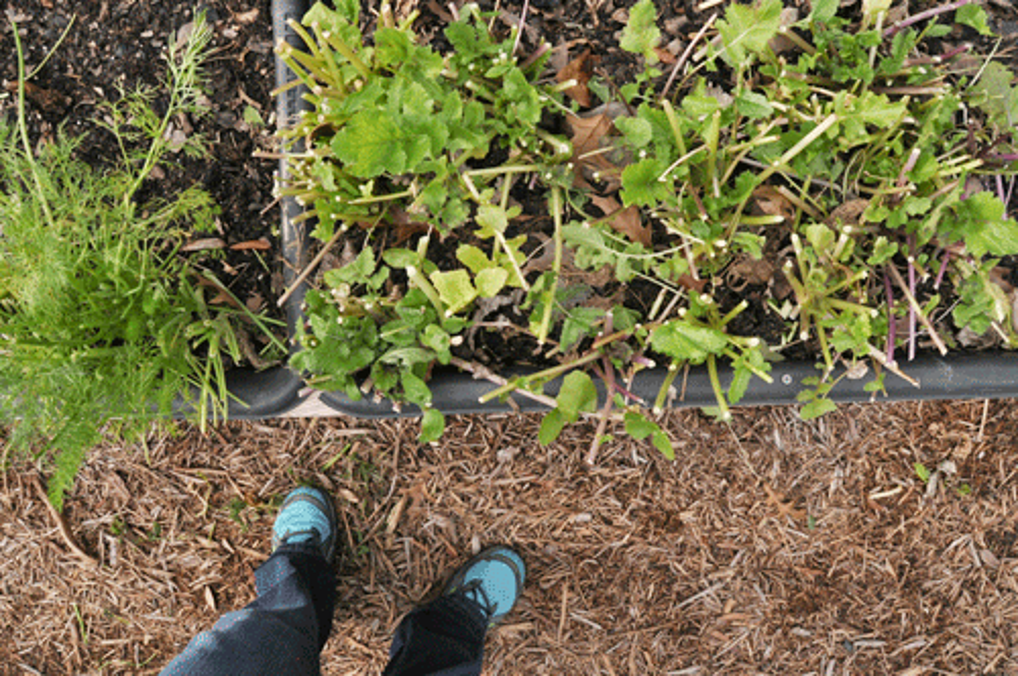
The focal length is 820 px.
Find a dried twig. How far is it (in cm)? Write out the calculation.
Position in the image: (499, 379)
Endpoints: (450, 359), (556, 404)
Size in the image = sqrt((556 - 450)^2 + (404 - 359)^2) = 115 px
Physical size: about 12.5 cm
Distance from the camera = focal length * physical size / size in the image = 820 * 12.5 / 115 = 89.1 cm
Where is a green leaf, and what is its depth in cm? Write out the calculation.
Position in the image: (687, 341)
Endpoints: (650, 336), (727, 345)
Size in the image = sqrt((727 - 650)^2 + (345 - 336)^2) = 78 px
Physical size: about 7.7 cm
Distance from the camera = focal length * physical size / size in the image = 820 * 7.7 / 78 = 80.9 cm
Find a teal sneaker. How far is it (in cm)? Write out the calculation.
Position in the image: (491, 581)
Endpoints: (442, 595), (526, 567)
Size in the image = sqrt((526 - 442)^2 + (595 - 567)^2) = 89 px
Physical size: about 12.7 cm
Distance from the camera = focal length * physical size / size in the image = 820 * 12.7 / 89 = 117.0 cm
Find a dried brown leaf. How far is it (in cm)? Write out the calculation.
Position in the image: (593, 149)
Endpoints: (587, 117), (609, 190)
Size in the image = sqrt((609 - 587)^2 + (190 - 117)^2) = 76 px
Physical size: about 8.2 cm
Distance from the camera = focal length * physical size / size in the image = 820 * 8.2 / 76 = 88.5 cm
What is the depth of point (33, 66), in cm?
101.6
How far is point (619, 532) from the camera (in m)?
1.201
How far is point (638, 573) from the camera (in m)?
1.212
